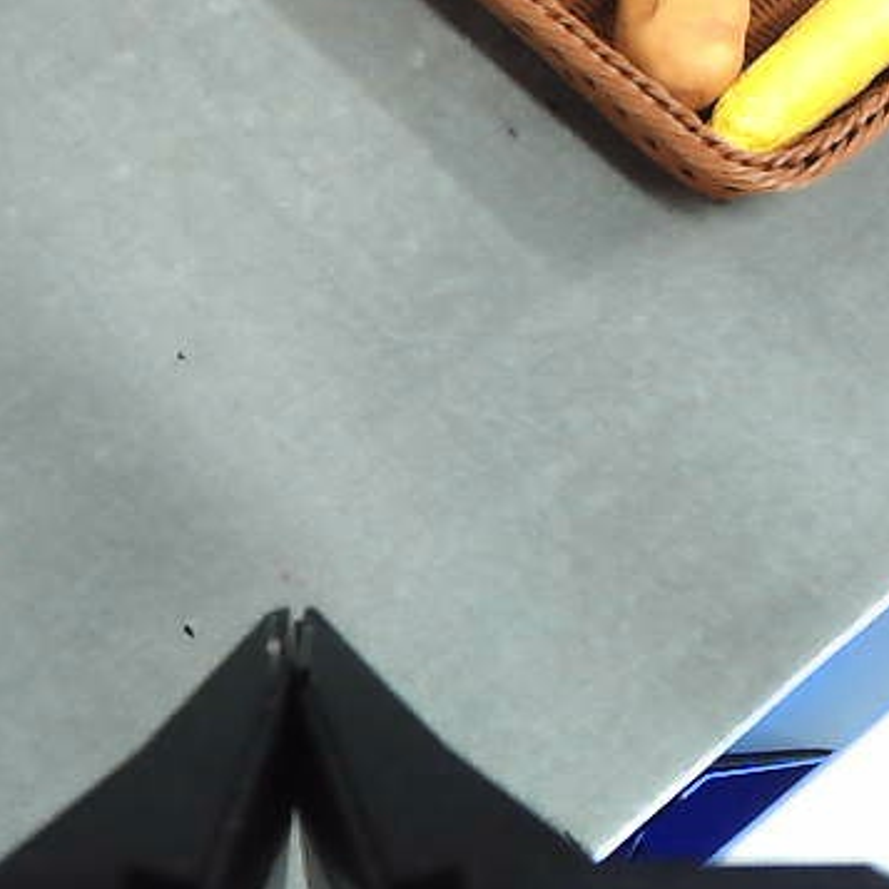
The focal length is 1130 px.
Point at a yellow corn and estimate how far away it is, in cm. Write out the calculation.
Location: (880, 11)
Edge pixels: (798, 23), (855, 93)
Size in the image = √((855 − 798)² + (93 − 23)²) = 90 px
True size ≈ 3.8 cm
Distance from the camera = focal length × true size ÷ size in the image = 1130 × 3.8 ÷ 90 = 47.7 cm
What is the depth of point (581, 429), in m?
0.463
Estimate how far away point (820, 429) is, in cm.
45.8
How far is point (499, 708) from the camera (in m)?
0.418
